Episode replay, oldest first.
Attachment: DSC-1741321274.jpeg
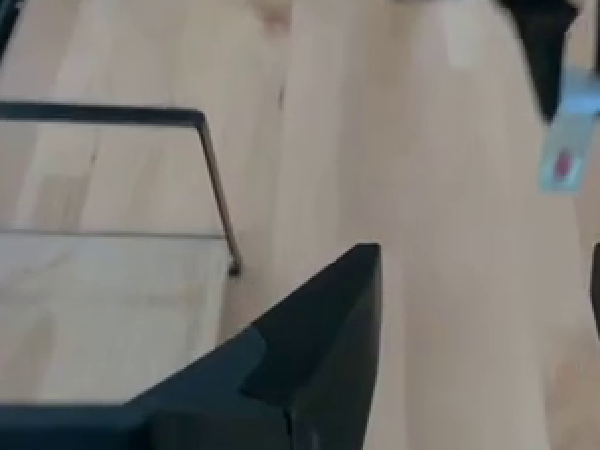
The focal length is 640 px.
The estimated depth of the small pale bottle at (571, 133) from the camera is 29.3 centimeters.
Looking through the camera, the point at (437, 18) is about 58.0 centimeters away.
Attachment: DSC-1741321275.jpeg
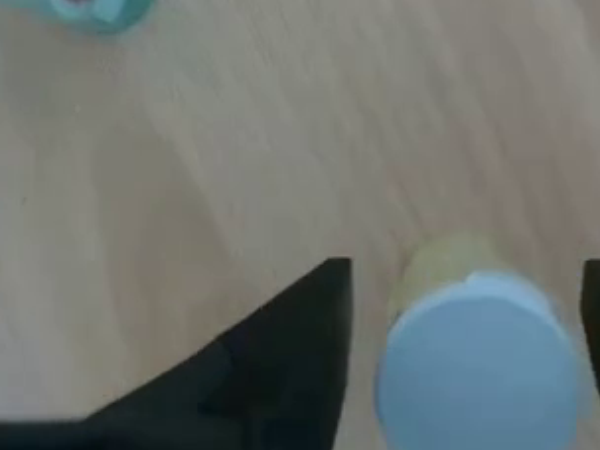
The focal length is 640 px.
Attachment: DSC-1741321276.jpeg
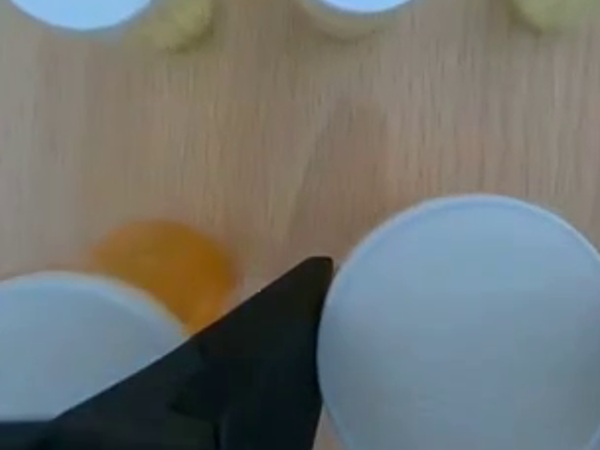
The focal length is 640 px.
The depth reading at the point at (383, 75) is 16.0 centimeters.
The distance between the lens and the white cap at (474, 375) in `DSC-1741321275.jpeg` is 8.0 centimeters.
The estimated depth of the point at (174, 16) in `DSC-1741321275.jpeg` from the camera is 14.4 centimeters.
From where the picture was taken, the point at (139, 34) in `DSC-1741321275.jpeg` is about 14.6 centimeters away.
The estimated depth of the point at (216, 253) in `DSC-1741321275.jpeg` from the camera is 15.1 centimeters.
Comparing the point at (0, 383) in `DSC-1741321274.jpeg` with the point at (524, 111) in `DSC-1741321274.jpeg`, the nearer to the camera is the point at (0, 383) in `DSC-1741321274.jpeg`.
